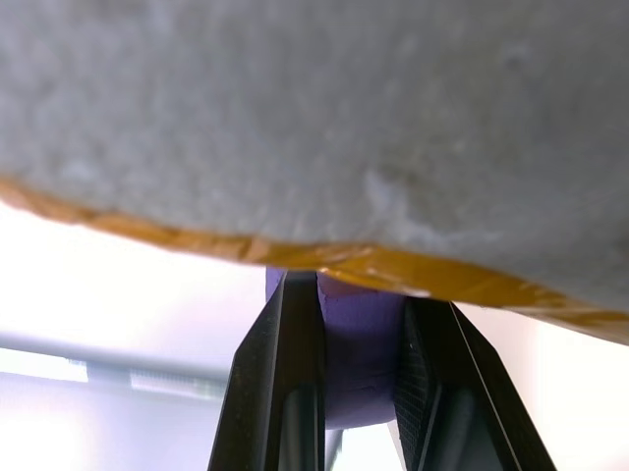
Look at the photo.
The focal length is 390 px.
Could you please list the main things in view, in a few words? Black gripper fingers, a purple object, and a grey surface with a shiny amber edge
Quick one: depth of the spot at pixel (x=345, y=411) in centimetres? 7.9 cm
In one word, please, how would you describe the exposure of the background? Overexposed
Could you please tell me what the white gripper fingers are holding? The fingers are actually black; they hold something purple.
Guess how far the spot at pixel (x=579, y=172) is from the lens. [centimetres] 4.9 cm
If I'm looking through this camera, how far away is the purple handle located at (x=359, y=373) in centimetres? 7.6 cm
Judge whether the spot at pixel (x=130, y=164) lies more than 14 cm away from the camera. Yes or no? no
